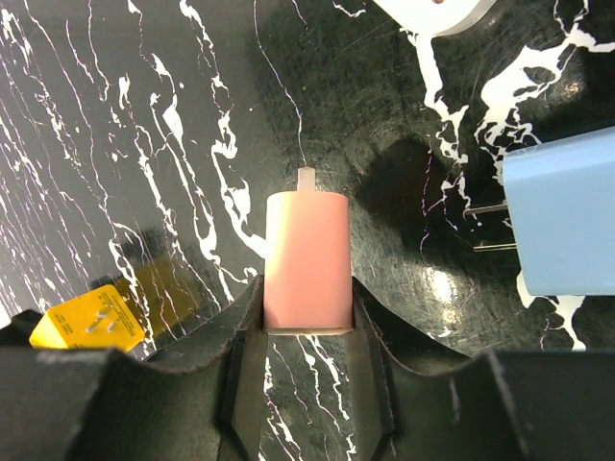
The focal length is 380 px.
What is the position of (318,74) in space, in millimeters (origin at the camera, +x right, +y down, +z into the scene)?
(3, -64, 149)

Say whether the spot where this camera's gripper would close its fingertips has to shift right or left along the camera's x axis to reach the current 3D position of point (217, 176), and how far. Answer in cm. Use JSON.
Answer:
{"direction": "left", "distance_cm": 5.0}

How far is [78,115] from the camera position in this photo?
10.73 inches

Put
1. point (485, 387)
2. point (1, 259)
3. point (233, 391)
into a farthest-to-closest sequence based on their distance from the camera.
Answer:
point (1, 259), point (233, 391), point (485, 387)

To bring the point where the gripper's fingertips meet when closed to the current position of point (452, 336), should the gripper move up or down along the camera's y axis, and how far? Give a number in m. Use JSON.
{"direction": "down", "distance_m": 0.023}

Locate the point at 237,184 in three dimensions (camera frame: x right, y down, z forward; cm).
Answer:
(-3.9, -2.6, 19.9)

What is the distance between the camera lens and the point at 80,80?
25.5cm

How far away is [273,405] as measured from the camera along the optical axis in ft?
0.840

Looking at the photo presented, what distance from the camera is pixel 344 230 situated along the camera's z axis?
122 millimetres

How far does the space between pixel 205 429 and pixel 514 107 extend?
120mm

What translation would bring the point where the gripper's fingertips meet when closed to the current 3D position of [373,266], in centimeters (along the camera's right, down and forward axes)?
(2.9, -0.5, 1.8)

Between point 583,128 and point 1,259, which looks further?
point 1,259

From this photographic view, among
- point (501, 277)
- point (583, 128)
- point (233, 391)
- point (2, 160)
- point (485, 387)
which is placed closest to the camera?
point (485, 387)

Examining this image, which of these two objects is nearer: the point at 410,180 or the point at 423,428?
the point at 423,428

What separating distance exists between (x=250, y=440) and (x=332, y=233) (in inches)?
2.52

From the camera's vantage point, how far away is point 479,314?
145 millimetres

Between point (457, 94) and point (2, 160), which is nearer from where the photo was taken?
point (457, 94)

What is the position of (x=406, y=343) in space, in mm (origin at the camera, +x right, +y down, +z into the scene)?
(20, 23, 81)

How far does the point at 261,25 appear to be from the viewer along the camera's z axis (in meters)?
0.157

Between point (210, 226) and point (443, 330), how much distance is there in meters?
0.142

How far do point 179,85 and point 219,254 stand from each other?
0.322 feet

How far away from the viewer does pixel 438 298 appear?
0.153 m

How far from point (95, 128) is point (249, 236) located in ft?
0.499

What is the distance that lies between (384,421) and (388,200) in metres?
0.095

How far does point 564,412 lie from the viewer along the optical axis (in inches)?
1.19

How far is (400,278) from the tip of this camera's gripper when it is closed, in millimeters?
41

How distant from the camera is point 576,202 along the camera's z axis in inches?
3.54
